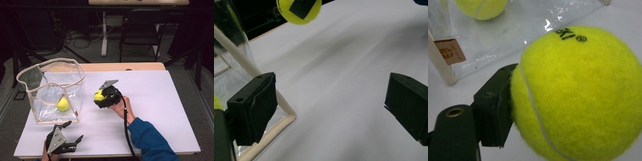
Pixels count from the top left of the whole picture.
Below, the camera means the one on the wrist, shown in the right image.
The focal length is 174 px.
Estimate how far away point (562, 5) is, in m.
0.266
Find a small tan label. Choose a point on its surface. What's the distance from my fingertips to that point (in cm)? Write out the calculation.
Where the fingertips would meet: pixel (574, 75), depth ≈ 11.2 cm
Small tan label: pixel (449, 52), depth ≈ 16.7 cm
Forward = object depth - fingertip depth = 16.7 - 11.2 = 5.5 cm
Right of the fingertips ≈ -11.6 cm
Down from the fingertips ≈ -1.9 cm
Total distance = sqrt(forward^2 + right^2 + down^2) = sqrt(5.5^2 + (-11.6)^2 + (-1.9)^2) = 13.0 cm
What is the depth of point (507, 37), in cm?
23.1
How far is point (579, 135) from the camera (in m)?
0.060
